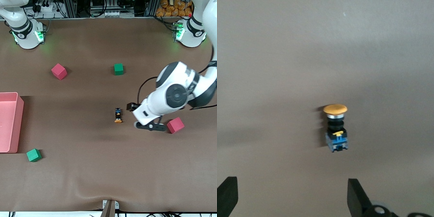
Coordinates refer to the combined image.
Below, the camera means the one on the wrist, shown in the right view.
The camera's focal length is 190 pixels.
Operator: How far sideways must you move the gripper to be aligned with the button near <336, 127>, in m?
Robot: Right by 0.064 meters.
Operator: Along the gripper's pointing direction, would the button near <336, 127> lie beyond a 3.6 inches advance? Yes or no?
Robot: Yes.
